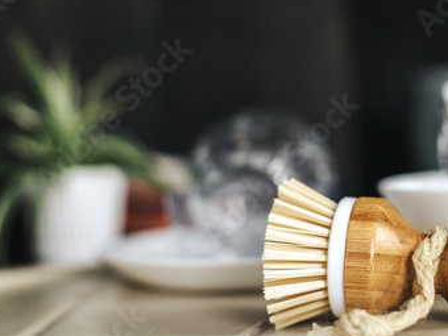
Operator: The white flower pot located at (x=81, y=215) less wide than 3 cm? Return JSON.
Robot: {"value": false}
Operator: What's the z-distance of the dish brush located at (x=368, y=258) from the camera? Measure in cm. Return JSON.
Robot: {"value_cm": 40.2}
